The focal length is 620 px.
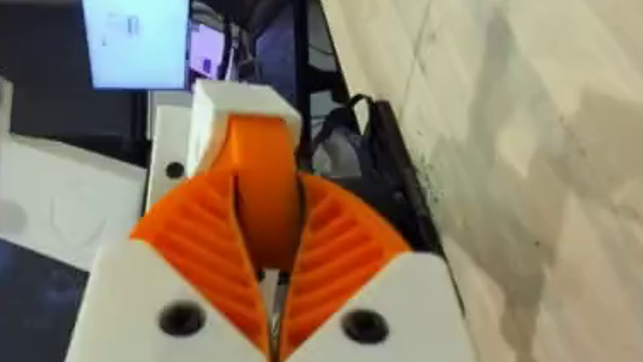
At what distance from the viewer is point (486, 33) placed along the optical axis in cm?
37.1

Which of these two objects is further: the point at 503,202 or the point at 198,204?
the point at 503,202

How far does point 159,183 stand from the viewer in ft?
0.84

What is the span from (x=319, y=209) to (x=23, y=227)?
0.707 ft

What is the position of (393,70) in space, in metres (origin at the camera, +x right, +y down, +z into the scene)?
(0.057, -0.089, 0.507)

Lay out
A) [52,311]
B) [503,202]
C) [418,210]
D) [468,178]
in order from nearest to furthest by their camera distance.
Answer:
[503,202], [468,178], [418,210], [52,311]

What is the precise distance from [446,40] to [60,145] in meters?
0.25

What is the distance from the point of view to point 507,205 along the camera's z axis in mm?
357

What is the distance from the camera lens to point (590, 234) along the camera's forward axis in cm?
29.4

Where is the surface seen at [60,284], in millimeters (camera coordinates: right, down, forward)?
(-851, 338, 1982)

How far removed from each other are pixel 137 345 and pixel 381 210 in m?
0.35

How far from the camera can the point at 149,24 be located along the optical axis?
181.4 cm

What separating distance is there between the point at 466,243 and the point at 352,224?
26.9 centimetres

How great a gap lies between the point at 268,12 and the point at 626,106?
0.76 metres

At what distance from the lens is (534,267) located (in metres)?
0.34

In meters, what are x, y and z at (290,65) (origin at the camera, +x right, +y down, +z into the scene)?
(-0.043, -0.160, 0.856)

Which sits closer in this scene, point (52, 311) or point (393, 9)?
point (393, 9)

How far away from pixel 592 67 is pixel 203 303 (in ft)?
0.77

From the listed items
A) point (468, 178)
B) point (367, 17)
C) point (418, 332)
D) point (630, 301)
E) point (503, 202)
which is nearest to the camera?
point (418, 332)

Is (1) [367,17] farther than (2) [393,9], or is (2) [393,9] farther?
(1) [367,17]

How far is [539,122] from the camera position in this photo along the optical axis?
32.6cm

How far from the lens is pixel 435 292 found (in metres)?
0.12

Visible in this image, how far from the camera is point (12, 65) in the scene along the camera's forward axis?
232.0 cm
